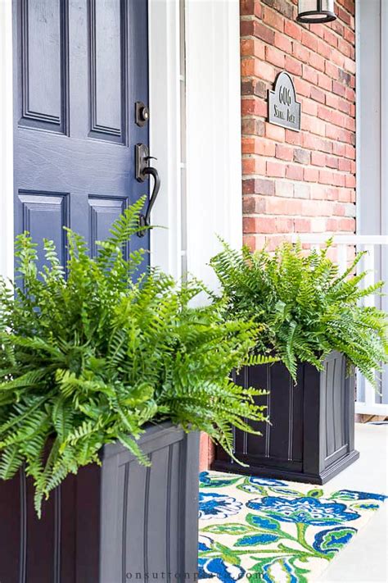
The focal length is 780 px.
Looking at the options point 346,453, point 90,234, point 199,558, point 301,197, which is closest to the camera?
point 199,558

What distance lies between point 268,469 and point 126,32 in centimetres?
161

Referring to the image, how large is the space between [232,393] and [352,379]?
1.52m

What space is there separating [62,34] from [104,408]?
140 cm

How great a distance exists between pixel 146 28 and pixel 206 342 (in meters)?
1.63

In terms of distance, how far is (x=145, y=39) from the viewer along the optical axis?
283cm

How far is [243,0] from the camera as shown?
10.2 ft

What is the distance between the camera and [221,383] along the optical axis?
1.57 metres

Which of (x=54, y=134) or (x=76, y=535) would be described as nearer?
(x=76, y=535)

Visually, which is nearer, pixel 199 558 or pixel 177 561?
pixel 177 561

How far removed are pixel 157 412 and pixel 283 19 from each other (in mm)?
2309

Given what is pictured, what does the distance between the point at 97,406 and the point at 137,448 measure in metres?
0.11

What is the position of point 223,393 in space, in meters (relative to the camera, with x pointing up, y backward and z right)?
(-0.20, -1.54, 0.06)

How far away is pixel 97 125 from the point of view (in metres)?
2.54

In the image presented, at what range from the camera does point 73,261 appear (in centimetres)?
155

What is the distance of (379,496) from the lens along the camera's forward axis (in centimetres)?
260

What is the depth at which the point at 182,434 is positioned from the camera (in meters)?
1.65

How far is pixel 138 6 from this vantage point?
9.13ft

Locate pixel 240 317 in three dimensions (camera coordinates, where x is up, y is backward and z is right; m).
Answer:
(-0.09, -2.66, 0.16)

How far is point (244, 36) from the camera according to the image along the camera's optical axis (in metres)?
3.09

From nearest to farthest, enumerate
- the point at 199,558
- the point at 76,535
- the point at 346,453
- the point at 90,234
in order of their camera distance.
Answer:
the point at 76,535 < the point at 199,558 < the point at 90,234 < the point at 346,453

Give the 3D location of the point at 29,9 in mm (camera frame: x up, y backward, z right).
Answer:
(805, -2234, -469)
